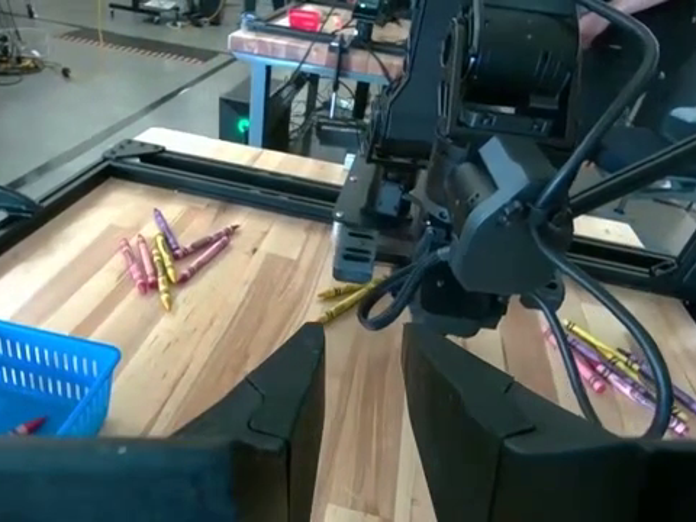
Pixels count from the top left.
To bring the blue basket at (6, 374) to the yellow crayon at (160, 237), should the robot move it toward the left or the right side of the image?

right

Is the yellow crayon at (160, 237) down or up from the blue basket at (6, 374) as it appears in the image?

up

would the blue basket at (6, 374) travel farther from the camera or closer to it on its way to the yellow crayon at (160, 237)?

farther

